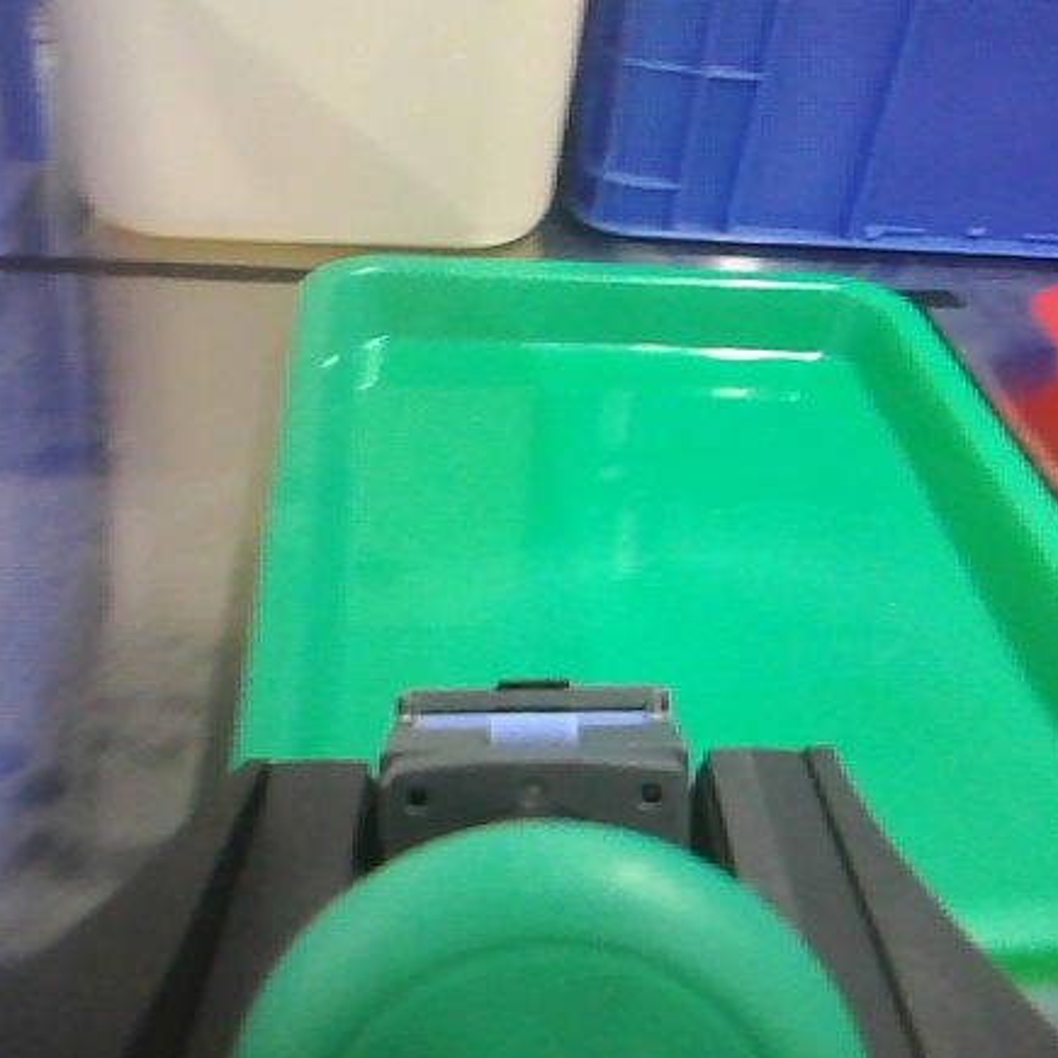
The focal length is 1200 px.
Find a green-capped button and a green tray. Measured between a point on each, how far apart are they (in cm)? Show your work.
Green-capped button: at (546, 1010), depth ≈ 7.2 cm
Green tray: at (760, 584), depth ≈ 41.0 cm
Difference in the image plane ≈ 7.7 cm
Depth difference = 41.0 - 7.2 = 33.8 cm
Straight-line distance = √(difference in the image plane² + depth difference²) = √(7.7² + 33.8²) = 34.7 cm
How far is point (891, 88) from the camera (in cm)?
57.6
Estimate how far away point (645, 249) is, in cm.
60.6
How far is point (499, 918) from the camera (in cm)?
7.5
